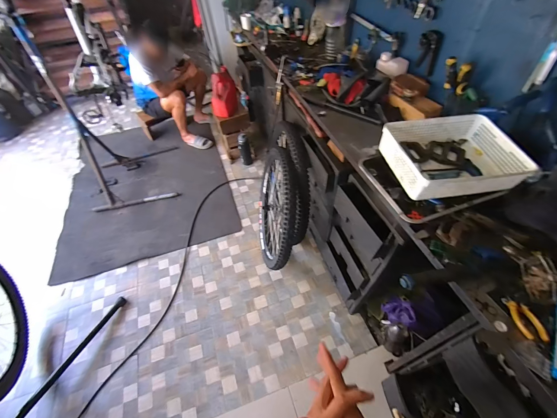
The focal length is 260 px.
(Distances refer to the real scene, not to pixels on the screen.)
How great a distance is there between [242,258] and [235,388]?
0.700 m

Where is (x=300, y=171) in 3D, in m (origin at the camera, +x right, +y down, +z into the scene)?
(0.103, -0.179, 1.242)

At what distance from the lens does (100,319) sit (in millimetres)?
1506

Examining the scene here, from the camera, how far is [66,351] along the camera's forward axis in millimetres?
1410

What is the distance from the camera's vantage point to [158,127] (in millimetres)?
2466

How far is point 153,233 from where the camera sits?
1807mm

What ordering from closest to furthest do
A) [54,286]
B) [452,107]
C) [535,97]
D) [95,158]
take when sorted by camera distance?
[535,97] → [452,107] → [54,286] → [95,158]

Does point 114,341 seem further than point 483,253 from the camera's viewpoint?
Yes

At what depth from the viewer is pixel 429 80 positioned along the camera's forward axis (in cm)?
103.4

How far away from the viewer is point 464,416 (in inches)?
28.96

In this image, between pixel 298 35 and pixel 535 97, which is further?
pixel 298 35

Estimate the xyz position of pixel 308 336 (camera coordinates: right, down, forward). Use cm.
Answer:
(16.3, 67.7, 140.1)

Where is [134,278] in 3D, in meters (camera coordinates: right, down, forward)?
(-0.906, 0.433, 1.651)

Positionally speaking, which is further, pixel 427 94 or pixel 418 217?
pixel 427 94

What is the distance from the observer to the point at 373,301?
4.581ft

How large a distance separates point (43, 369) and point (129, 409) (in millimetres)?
558

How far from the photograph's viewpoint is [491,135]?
78.9 centimetres

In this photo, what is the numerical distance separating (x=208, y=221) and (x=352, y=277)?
3.601ft

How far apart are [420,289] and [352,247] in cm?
34.8

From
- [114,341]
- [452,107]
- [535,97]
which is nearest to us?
[535,97]

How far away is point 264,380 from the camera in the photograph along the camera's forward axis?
4.204 feet

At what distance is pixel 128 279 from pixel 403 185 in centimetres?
166.1

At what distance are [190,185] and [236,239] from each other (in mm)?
661
